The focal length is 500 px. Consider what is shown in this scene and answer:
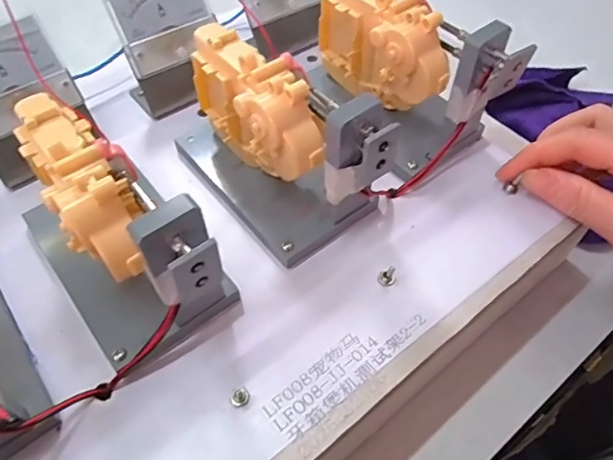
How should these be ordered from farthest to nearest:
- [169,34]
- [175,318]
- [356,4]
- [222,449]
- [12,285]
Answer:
1. [169,34]
2. [356,4]
3. [12,285]
4. [175,318]
5. [222,449]

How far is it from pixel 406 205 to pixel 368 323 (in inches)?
3.27

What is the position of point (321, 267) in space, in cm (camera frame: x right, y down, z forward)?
(0.8, 2.1, 27.3)

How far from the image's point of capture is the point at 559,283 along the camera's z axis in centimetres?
34.7

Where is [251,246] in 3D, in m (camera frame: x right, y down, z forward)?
(-0.031, 0.009, 0.281)

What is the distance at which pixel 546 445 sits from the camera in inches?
21.42

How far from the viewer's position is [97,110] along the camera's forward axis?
35.4 centimetres

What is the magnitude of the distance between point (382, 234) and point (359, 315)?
0.179 feet

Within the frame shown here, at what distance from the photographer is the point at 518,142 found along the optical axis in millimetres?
334

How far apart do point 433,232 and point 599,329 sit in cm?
15.0

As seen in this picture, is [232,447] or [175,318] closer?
[232,447]

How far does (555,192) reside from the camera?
11.29 inches

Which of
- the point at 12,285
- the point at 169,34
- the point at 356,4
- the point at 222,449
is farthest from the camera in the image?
the point at 169,34

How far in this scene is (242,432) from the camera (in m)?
0.221

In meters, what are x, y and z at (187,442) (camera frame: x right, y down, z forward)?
(-0.053, 0.094, 0.219)

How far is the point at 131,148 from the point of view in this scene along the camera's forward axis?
327 millimetres

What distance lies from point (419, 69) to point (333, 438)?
0.200 m

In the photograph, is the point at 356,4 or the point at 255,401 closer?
the point at 255,401

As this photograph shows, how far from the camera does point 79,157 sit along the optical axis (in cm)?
20.7

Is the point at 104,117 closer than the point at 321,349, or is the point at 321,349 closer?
the point at 321,349

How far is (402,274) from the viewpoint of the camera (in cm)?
27.0

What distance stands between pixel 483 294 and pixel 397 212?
2.66 inches

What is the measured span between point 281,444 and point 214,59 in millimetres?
196
